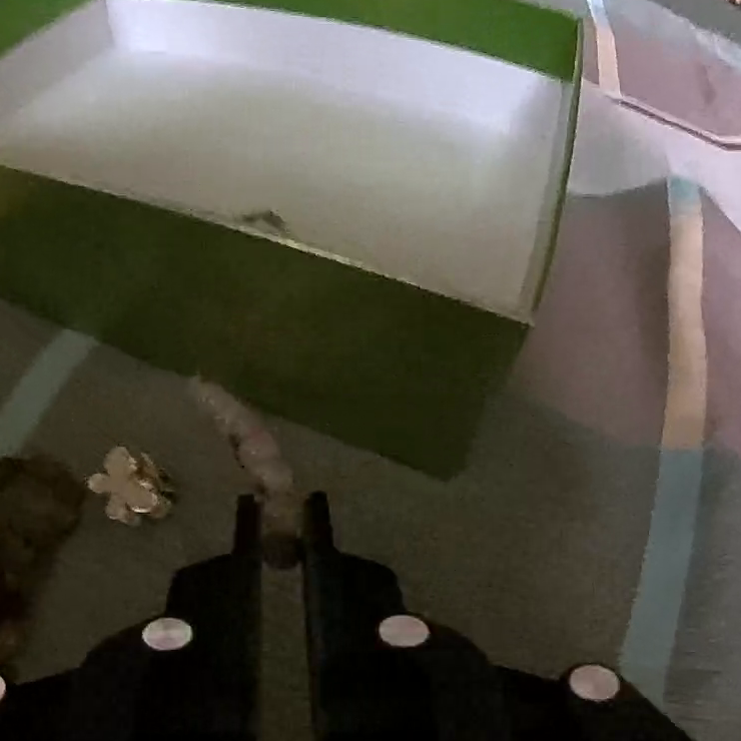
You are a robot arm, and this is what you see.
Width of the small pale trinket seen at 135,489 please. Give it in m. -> About 0.023m
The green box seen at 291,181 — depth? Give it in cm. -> About 25.7cm
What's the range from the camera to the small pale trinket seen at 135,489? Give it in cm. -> About 16.3cm
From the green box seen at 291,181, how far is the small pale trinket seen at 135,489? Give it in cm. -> About 15.2cm
